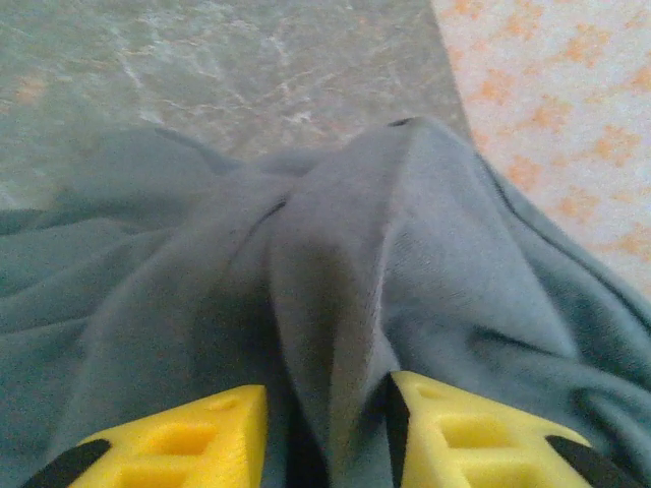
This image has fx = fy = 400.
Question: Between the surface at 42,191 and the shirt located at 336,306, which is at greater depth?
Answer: The surface at 42,191.

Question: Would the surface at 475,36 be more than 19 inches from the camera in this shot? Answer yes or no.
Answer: Yes.

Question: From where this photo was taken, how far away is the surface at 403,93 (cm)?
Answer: 49.6 centimeters.

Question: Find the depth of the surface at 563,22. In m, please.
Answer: 0.548 meters.

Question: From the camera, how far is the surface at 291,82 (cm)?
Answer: 36.5 centimeters.

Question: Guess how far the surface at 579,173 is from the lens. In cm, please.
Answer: 58.2 centimeters.

